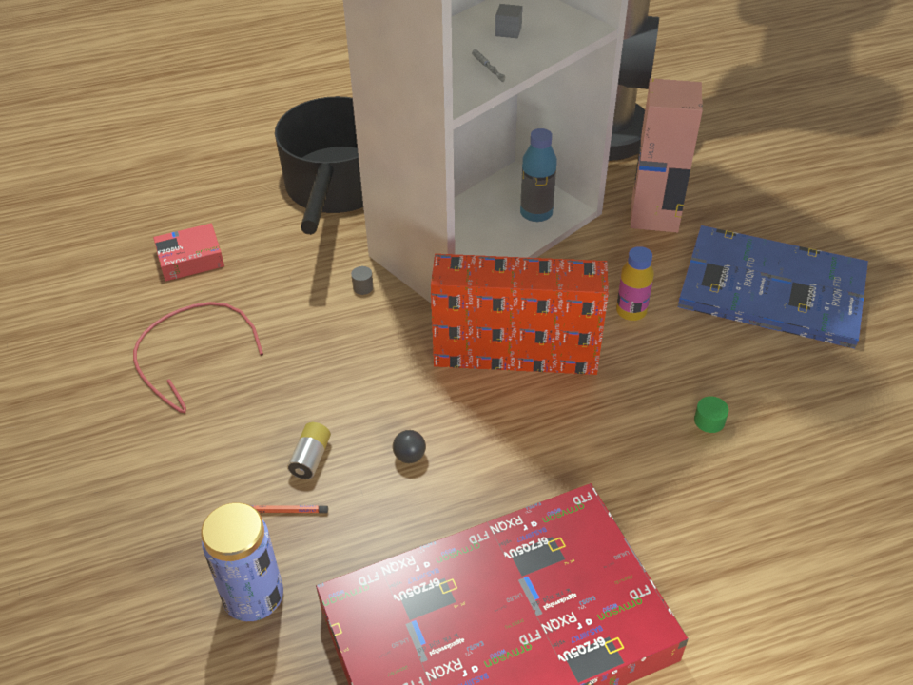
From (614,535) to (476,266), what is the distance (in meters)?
0.36

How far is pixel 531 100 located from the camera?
4.826 feet

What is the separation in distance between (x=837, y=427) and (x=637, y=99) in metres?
0.73

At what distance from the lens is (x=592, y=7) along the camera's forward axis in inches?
50.60

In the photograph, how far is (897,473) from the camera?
3.867 feet

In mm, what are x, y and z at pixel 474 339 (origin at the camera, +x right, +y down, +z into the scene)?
(22, -4, 1255)

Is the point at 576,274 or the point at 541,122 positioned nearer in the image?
the point at 576,274

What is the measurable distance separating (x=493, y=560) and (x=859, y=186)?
0.90 metres

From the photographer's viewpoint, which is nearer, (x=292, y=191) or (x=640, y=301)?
(x=640, y=301)

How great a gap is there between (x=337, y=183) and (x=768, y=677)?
88.1 centimetres

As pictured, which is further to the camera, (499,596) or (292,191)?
(292,191)

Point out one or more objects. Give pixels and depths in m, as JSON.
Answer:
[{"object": "pot", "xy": [320, 142], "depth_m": 1.606}, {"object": "jar", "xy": [242, 561], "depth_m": 0.973}]

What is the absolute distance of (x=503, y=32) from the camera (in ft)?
4.13

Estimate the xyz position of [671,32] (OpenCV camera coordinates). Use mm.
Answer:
(398, -572, 1856)

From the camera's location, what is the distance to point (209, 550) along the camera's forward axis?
0.96 metres

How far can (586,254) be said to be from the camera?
1.44 m

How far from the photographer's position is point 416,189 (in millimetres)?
1254

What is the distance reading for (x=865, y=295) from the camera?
4.531 ft
